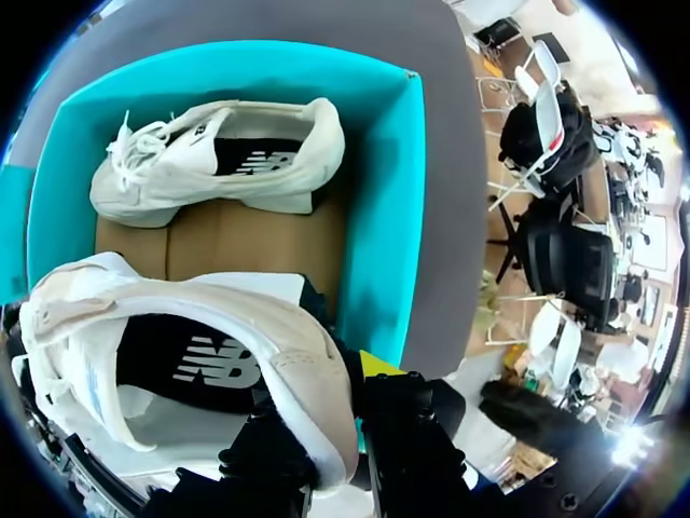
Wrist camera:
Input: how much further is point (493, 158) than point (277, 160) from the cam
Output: 1.033 m
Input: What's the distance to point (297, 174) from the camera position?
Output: 0.144 m
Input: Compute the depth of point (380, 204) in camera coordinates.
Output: 0.173 m
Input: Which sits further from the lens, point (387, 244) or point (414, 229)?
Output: Point (387, 244)
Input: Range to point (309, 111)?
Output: 0.137 m
